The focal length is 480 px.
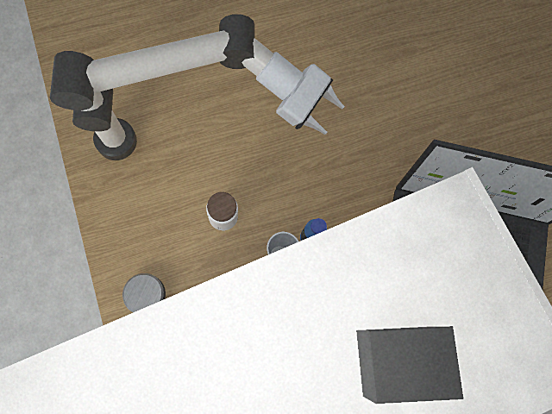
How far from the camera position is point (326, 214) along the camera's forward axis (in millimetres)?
1089

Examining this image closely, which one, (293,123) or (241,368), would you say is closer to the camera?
(241,368)

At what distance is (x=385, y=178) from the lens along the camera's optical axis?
3.672 ft

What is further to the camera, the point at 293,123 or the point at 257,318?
the point at 293,123

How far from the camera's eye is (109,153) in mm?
1050

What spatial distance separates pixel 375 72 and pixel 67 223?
124.7 centimetres

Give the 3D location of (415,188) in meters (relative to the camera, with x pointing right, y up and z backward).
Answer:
(0.303, 0.041, -1.080)

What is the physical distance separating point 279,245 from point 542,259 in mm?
571

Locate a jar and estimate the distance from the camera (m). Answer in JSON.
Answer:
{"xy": [222, 210], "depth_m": 0.972}

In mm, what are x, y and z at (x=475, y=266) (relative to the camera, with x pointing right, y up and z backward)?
(176, -53, -441)

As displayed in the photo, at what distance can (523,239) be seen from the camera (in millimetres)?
1094

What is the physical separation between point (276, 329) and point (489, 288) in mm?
191

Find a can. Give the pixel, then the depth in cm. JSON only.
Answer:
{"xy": [142, 291], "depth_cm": 98.4}

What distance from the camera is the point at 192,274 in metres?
1.035

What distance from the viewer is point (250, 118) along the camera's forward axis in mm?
1131

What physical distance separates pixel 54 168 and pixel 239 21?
1.224 metres

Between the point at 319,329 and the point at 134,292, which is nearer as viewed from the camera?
the point at 319,329

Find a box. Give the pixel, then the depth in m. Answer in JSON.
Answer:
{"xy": [409, 365], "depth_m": 0.376}

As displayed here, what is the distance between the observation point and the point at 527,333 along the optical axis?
43.0 centimetres

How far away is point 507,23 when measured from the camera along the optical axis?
124.1cm
